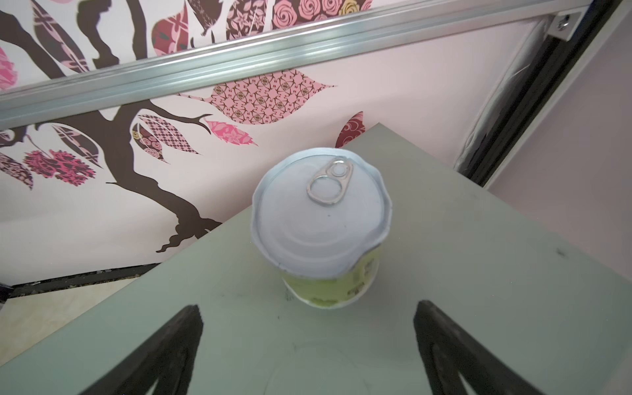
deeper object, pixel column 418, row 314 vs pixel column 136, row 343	Pixel column 136, row 343
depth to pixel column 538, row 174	33.5 cm
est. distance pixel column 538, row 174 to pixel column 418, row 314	39.3 cm
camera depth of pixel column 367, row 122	36.7 cm
